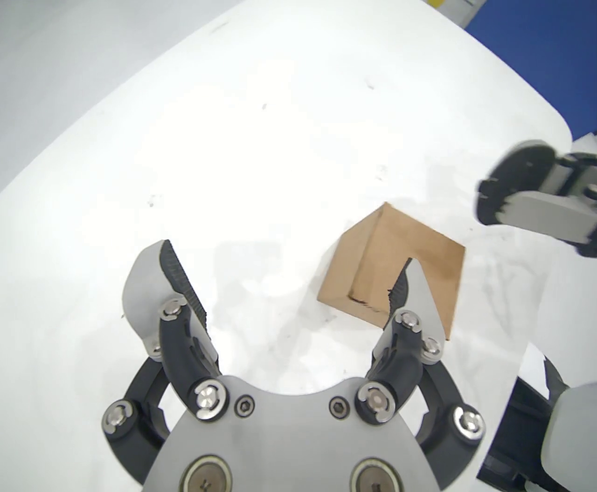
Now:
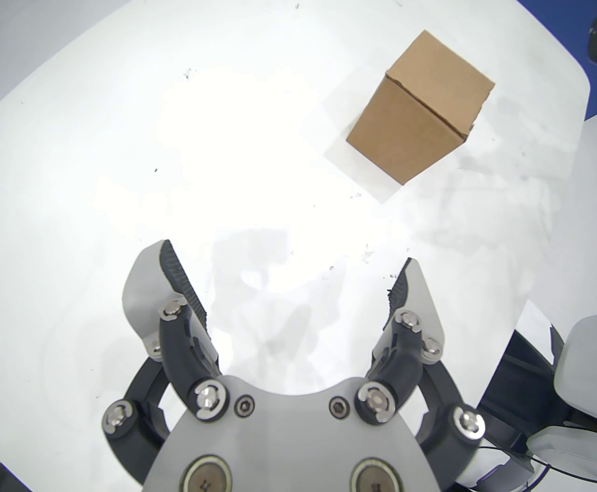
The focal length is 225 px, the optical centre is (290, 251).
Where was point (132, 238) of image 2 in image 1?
[103, 394]
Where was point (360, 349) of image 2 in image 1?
hidden
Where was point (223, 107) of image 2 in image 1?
[190, 237]
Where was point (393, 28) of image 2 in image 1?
[364, 118]
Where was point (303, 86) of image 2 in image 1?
[272, 202]
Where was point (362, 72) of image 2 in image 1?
[333, 177]
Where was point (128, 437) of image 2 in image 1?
on the gripper
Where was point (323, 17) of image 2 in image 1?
[292, 116]
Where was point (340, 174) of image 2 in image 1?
[314, 297]
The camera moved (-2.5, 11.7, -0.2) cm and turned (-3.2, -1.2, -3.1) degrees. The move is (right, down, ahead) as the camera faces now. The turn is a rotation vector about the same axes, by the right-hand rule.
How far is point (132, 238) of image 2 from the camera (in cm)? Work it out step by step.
Match in image 1: (103, 394)
Lens distortion: too large to triangulate
Estimated depth ≈ 19.4 cm
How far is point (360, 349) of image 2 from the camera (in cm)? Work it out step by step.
Match in image 1: hidden, so can't triangulate
Estimated depth ≈ 21.1 cm
